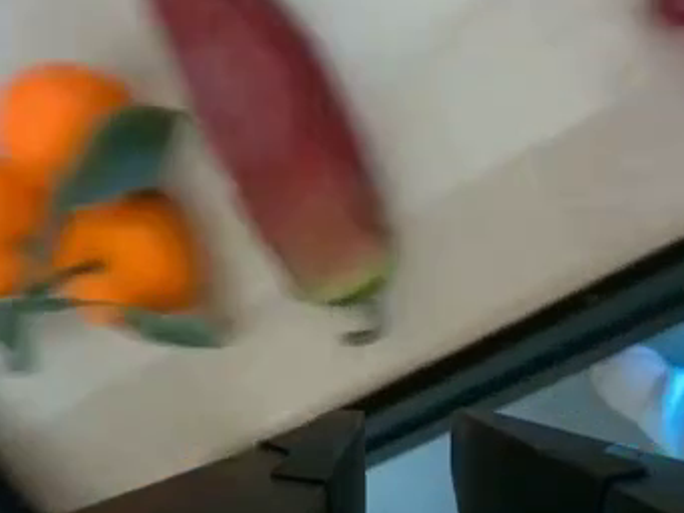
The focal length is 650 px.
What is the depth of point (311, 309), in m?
0.233
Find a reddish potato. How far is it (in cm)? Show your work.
Pixel: (269, 141)
Opposite edges: (208, 145), (333, 86)
Span in the image = sqrt((333 - 208)^2 + (145 - 86)^2) = 138 px
Actual span ≈ 4.0 cm
Distance = focal length * actual span / span in the image = 650 * 4.0 / 138 = 18.8 cm
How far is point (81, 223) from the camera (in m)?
0.191
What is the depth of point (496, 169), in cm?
20.8
